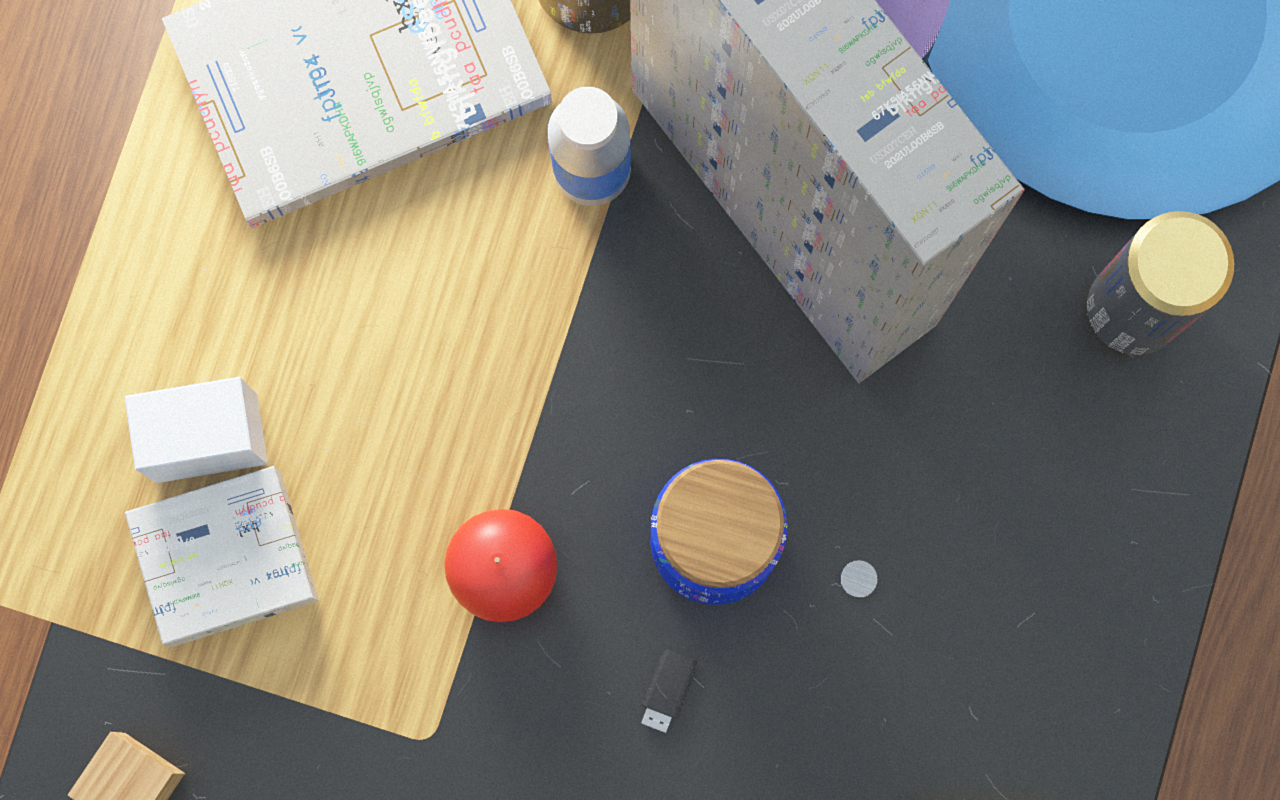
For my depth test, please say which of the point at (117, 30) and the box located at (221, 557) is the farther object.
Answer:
The point at (117, 30).
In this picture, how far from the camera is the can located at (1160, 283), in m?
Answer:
~1.33 metres.
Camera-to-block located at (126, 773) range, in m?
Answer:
~1.39 metres.
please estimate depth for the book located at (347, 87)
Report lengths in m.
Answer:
~1.46 metres.
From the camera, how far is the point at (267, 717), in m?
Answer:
~1.44 metres.
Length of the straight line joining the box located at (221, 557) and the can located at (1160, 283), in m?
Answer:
~0.51 metres.
